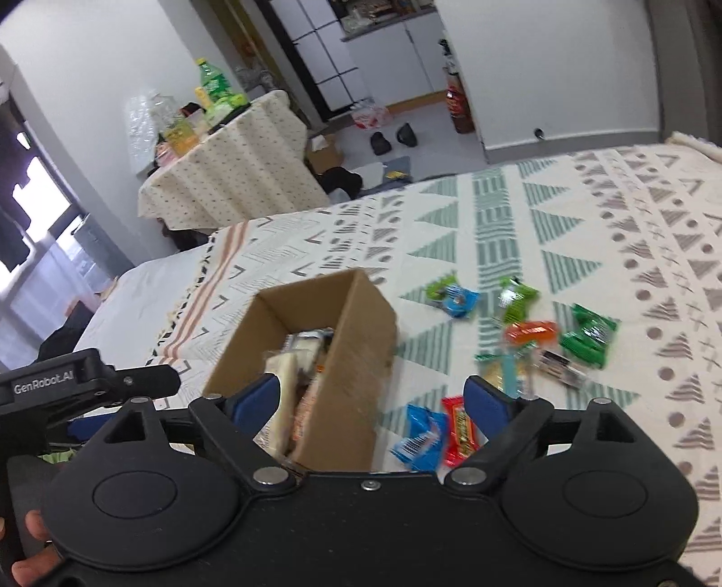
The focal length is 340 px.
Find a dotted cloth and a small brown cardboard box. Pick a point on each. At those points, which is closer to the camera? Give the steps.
Dotted cloth: at (249, 172), depth: about 84.5 cm
Small brown cardboard box: at (327, 157), depth: about 195.4 cm
Compare the depths: 84.5 < 195.4
Closer: dotted cloth
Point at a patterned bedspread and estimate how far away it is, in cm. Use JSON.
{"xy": [615, 233], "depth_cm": 32.9}
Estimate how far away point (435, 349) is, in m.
0.34
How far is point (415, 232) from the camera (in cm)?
50.5
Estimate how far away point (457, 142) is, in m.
1.65
